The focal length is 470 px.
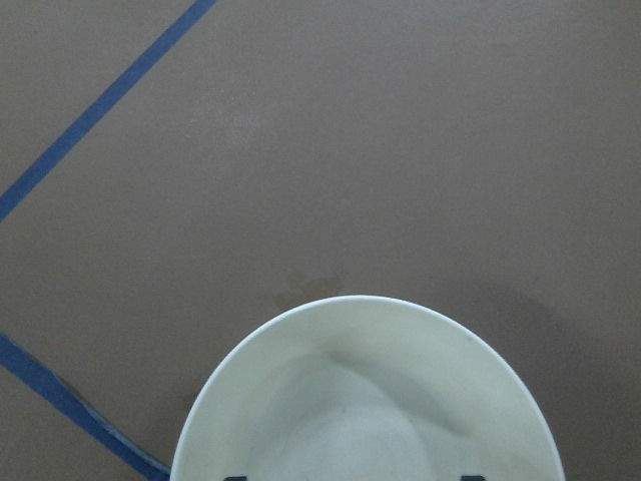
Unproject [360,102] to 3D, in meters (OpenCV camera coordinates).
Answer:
(0.021, -0.074, 0.245)

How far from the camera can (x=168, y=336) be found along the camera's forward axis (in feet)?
0.655

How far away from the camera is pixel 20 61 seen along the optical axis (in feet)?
0.822

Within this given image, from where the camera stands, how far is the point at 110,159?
9.03 inches

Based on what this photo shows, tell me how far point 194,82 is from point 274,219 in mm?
92

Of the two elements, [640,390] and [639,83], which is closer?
[640,390]

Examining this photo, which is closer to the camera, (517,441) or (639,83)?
(517,441)

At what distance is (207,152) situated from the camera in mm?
232

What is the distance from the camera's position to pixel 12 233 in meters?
0.214

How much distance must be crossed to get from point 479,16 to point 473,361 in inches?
8.20

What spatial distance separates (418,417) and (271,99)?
16.9 centimetres

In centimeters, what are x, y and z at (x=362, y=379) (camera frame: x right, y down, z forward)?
(1.7, 5.5, 18.9)

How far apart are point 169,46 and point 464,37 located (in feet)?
0.540

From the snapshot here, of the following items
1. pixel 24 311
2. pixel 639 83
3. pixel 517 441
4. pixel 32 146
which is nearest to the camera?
pixel 517 441

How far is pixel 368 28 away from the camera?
264 millimetres

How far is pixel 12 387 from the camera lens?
0.190 metres

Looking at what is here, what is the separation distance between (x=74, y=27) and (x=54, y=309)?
162 mm

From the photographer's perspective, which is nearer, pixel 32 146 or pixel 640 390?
pixel 640 390

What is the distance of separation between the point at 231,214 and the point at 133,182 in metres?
0.051

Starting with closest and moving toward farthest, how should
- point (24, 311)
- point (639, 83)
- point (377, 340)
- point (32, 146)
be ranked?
point (377, 340)
point (24, 311)
point (32, 146)
point (639, 83)

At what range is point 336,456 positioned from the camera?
182 mm

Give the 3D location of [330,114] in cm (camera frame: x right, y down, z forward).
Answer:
(0.5, -6.7, 24.2)

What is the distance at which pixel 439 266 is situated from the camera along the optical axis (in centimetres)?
21.4
